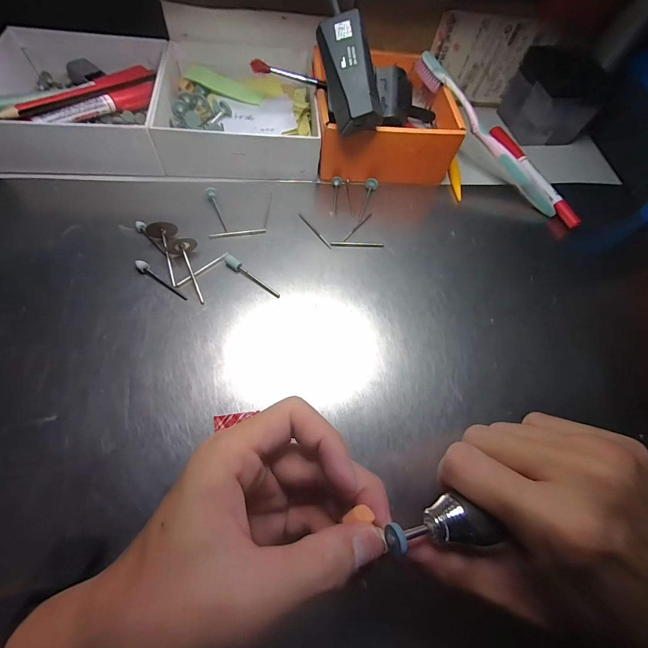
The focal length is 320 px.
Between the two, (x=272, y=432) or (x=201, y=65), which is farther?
(x=201, y=65)

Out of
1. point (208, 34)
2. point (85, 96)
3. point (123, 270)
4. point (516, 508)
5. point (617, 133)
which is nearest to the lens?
point (516, 508)

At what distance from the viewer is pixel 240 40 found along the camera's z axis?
0.302 metres

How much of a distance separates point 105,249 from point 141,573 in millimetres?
206

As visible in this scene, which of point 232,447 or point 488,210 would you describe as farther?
point 488,210

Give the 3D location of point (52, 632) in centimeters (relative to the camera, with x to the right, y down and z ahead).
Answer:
(-9.0, 10.2, 10.5)

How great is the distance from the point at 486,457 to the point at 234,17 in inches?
16.19

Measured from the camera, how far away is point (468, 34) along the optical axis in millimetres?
309

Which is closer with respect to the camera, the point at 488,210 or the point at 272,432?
the point at 272,432

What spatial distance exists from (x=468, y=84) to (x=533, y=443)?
0.387 meters

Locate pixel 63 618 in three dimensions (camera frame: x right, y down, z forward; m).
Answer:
(-0.088, 0.100, 0.107)

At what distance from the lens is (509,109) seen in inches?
14.00

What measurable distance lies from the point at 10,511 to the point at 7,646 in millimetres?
80

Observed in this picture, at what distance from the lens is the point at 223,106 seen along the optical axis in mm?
281

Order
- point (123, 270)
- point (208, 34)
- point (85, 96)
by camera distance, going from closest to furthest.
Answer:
point (123, 270), point (85, 96), point (208, 34)

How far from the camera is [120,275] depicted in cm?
22.1

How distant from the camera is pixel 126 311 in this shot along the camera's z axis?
0.692 ft

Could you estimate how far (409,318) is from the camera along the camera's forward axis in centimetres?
39.0

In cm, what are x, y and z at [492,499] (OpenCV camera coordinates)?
(6.5, 6.8, 12.2)

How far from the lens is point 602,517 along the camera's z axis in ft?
0.358

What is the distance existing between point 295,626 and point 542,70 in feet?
1.598

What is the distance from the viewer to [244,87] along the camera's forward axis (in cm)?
30.4

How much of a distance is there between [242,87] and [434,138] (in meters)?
0.188
